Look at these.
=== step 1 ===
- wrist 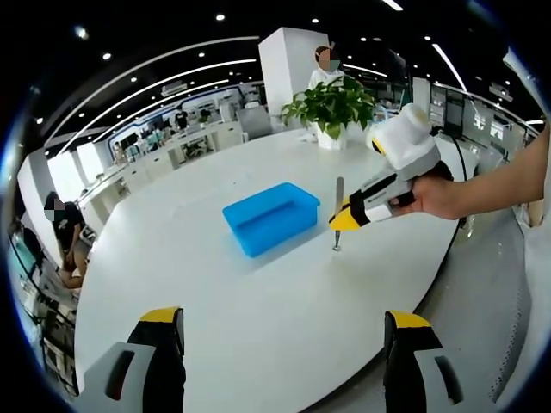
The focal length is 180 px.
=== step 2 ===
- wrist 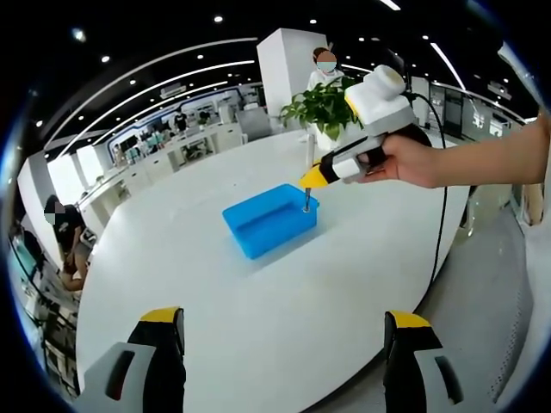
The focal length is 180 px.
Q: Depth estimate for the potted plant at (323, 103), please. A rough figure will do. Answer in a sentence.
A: The potted plant at (323, 103) appears at a camera distance of 22 inches.
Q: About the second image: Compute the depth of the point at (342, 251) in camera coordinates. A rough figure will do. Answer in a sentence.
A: From the lens, the point at (342, 251) is about 12 inches away.
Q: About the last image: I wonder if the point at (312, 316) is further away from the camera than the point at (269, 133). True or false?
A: false
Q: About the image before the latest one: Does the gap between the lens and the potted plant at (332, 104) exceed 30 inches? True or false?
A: false
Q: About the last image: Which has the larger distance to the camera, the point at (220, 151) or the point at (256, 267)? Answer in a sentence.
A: Of the point at (220, 151) and the point at (256, 267), the camera is farther from the point at (220, 151).
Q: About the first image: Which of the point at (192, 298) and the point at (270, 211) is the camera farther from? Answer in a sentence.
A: Of the point at (192, 298) and the point at (270, 211), the more remote from the camera is the point at (270, 211).
